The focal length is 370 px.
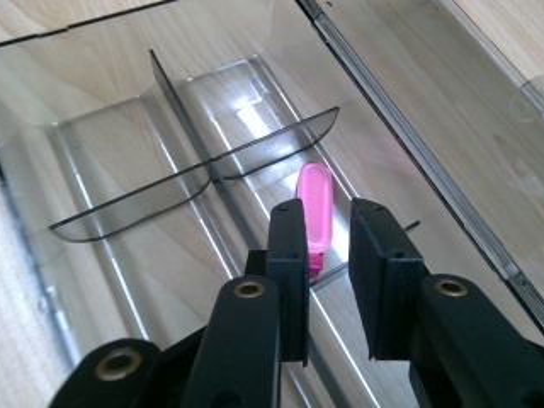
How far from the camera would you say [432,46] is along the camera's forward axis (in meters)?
0.215

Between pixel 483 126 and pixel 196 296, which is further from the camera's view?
pixel 483 126

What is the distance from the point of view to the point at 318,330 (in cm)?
14.6

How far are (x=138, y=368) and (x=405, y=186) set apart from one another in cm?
14.9

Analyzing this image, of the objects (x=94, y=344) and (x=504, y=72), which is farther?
(x=504, y=72)

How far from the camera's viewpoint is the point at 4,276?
147mm

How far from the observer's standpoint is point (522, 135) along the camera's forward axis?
196 millimetres

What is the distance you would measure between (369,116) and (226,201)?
0.278 feet

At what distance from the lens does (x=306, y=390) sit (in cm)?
13.8

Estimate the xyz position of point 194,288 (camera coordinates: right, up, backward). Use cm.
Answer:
(-3.1, -3.4, -15.0)

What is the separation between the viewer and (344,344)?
0.145 metres

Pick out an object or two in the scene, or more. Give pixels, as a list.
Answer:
- clear box [39,111]

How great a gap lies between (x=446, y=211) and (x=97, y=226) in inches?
5.94

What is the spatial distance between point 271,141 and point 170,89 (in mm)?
59

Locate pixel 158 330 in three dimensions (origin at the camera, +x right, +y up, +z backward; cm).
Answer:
(-4.3, -4.8, -14.3)

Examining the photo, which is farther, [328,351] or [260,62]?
[260,62]

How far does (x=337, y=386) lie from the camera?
0.456 ft

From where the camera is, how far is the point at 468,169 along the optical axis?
0.184 m
